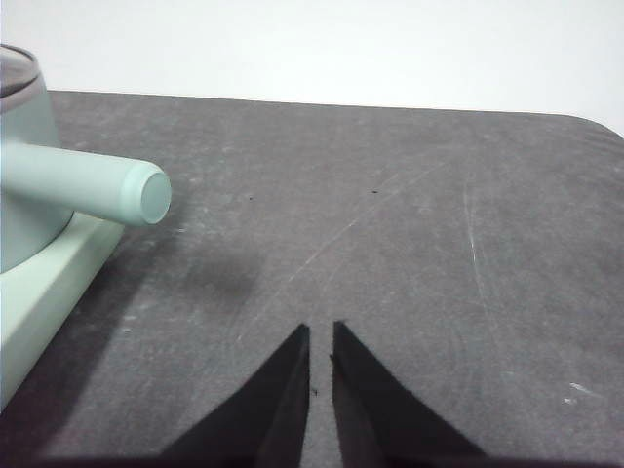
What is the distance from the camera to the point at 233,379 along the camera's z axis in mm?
253

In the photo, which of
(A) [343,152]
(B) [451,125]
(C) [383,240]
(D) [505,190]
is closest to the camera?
(C) [383,240]

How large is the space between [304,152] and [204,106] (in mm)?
216

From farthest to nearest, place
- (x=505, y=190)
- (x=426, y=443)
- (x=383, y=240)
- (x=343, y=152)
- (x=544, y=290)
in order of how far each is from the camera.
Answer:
(x=343, y=152) > (x=505, y=190) > (x=383, y=240) > (x=544, y=290) > (x=426, y=443)

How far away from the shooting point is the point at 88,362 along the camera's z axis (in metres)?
0.26

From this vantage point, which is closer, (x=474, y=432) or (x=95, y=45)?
(x=474, y=432)

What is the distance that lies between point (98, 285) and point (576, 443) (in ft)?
1.02

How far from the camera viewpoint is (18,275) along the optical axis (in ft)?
0.77

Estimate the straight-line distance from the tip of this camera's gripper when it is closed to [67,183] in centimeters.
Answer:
15.0

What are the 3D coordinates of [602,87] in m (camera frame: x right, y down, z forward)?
(0.439, -0.226, 0.686)

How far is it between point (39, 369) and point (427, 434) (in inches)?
10.13

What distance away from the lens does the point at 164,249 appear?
354 millimetres

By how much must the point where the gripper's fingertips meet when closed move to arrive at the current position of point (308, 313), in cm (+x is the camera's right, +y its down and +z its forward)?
(-0.9, 2.6, 17.8)

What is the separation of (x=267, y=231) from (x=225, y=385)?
16.0cm

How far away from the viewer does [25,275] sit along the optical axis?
0.23 meters

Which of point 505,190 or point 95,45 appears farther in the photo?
point 95,45

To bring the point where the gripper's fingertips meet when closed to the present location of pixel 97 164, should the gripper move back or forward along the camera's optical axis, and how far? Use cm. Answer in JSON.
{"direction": "forward", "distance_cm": 8.0}

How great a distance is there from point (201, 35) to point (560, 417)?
2.118 feet

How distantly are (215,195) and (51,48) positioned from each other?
0.45 metres

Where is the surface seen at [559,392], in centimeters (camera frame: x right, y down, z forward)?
(13.9, 9.3, 25.7)

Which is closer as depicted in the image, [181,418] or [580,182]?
[181,418]

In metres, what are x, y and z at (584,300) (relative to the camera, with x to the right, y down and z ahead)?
(0.196, 0.051, 0.327)

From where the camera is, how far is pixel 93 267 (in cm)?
27.7

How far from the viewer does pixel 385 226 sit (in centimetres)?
40.1

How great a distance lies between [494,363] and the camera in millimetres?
273

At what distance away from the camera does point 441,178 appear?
49.2 cm

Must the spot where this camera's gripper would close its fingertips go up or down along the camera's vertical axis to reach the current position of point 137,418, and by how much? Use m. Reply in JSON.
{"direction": "down", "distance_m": 0.067}
